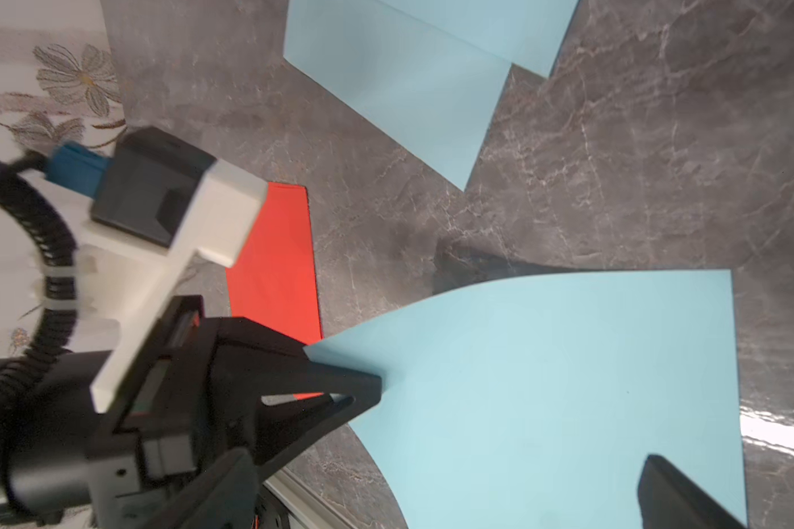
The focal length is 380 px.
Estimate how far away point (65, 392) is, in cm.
16.0
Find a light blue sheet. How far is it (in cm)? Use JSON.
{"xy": [420, 82], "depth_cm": 20.5}
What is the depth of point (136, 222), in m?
0.129
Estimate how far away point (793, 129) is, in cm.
11.7
